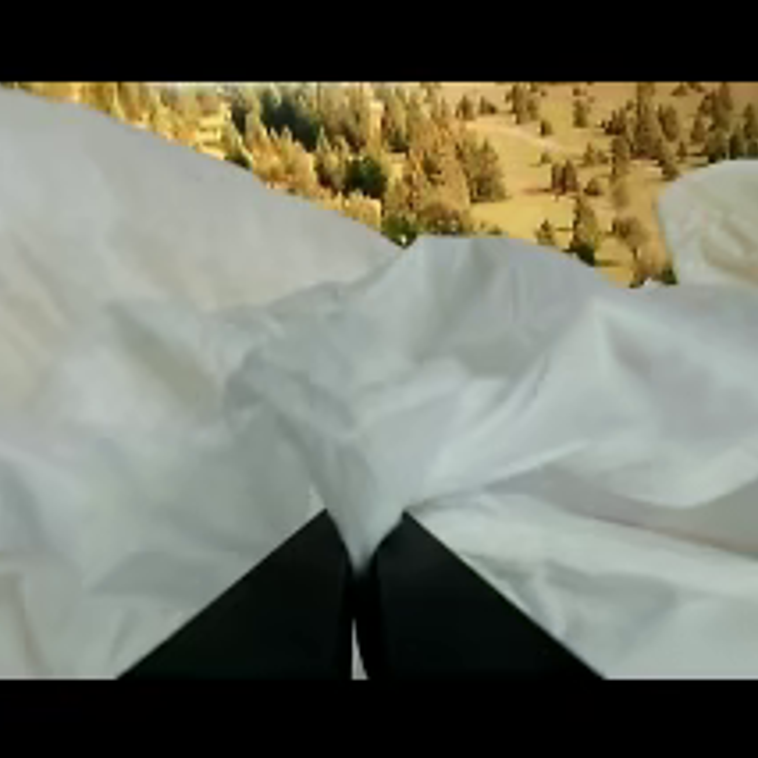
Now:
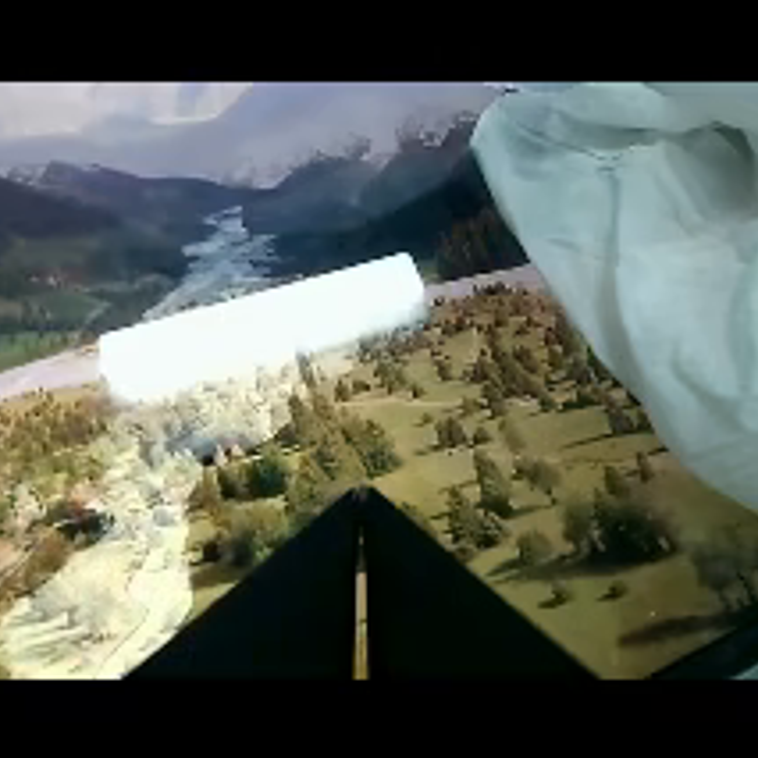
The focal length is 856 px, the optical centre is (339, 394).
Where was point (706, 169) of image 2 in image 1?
out of view
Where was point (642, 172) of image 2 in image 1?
out of view
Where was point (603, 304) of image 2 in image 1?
out of view
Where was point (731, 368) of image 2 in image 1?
out of view
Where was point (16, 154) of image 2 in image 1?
out of view
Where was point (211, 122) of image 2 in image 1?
out of view
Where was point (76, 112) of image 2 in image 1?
out of view
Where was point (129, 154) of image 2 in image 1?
out of view
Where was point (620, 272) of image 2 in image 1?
out of view
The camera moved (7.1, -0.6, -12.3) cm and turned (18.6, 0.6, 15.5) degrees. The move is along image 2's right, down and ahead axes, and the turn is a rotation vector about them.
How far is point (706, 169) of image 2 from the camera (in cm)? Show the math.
Match in image 1: out of view, so can't triangulate
Depth by eye ≈ 71.0 cm
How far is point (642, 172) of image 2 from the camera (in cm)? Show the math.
Match in image 1: out of view, so can't triangulate
Depth by eye ≈ 68.5 cm
